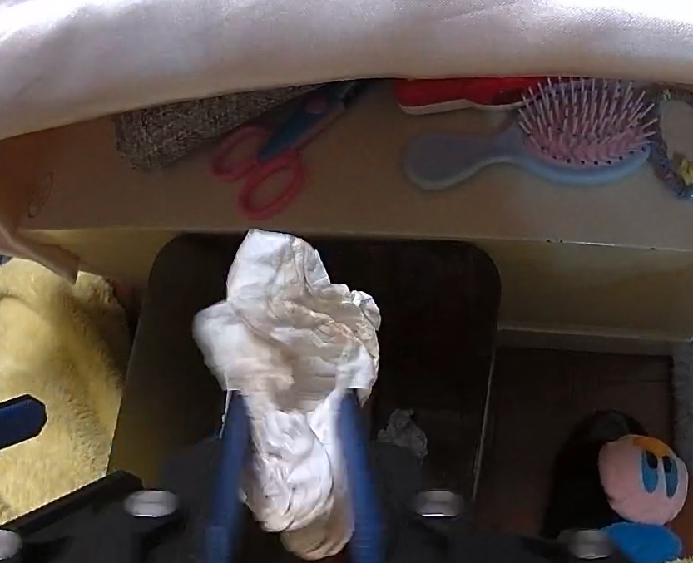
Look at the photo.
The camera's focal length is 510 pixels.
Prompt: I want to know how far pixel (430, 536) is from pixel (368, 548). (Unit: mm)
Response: roughly 10 millimetres

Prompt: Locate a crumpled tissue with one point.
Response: (293, 357)

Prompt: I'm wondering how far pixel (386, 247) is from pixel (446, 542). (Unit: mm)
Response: They're about 189 millimetres apart.

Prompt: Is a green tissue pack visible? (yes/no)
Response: no

